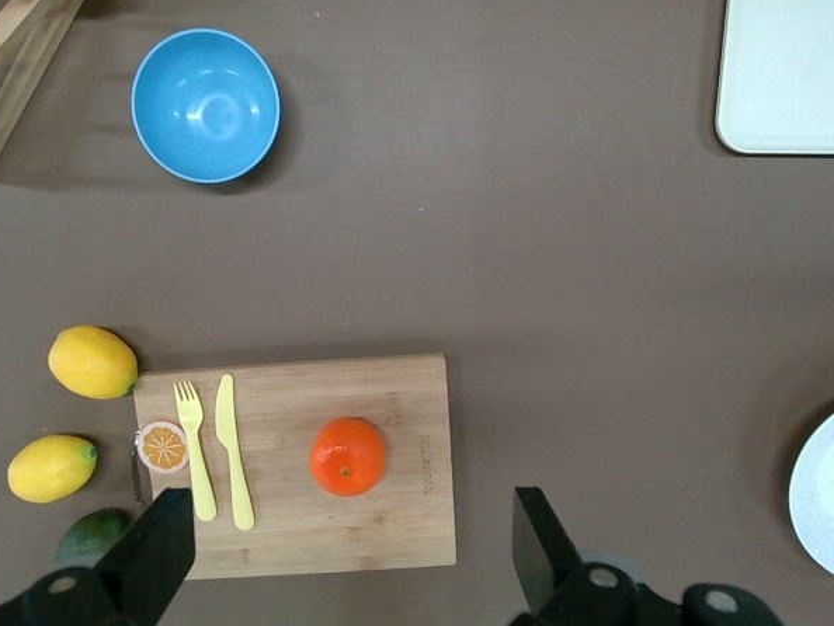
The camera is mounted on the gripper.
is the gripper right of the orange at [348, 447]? Yes
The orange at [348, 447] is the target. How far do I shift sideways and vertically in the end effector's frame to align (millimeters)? Left 29 mm, down 114 mm
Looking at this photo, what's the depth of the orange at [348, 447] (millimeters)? About 521 mm
